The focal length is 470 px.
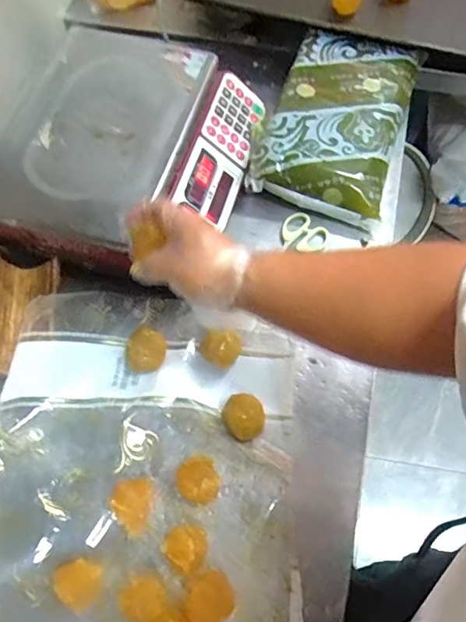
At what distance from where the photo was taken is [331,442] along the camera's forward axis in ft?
1.796

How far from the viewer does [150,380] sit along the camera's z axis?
59.2 cm

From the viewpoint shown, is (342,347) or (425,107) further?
(425,107)

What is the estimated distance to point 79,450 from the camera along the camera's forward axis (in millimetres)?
560

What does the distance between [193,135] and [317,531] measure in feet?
1.723

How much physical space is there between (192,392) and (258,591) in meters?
0.235

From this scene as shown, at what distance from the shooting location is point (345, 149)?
675 millimetres

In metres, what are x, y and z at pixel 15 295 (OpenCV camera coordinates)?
(-0.284, -0.018, 0.639)

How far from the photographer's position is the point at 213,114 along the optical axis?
69.7 cm

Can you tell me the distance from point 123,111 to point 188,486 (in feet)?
1.631

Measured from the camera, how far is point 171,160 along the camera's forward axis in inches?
24.45

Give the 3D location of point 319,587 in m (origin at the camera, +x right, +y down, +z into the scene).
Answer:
(0.094, 0.301, 0.491)

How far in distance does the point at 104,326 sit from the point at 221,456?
0.222 m

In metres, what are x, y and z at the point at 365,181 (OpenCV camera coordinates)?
(0.184, -0.178, 0.662)

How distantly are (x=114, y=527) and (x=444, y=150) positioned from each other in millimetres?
1201

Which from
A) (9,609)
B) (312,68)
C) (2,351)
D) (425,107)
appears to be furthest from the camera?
(425,107)

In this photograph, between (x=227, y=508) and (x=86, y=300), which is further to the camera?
(x=86, y=300)

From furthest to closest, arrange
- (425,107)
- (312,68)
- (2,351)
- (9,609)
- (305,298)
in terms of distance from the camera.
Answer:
(425,107), (312,68), (2,351), (9,609), (305,298)

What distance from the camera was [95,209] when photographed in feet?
1.948

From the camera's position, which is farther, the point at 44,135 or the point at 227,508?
the point at 44,135

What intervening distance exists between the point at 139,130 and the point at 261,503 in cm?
49.5

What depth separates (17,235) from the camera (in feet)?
2.061

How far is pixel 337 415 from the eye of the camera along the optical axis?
0.567 meters
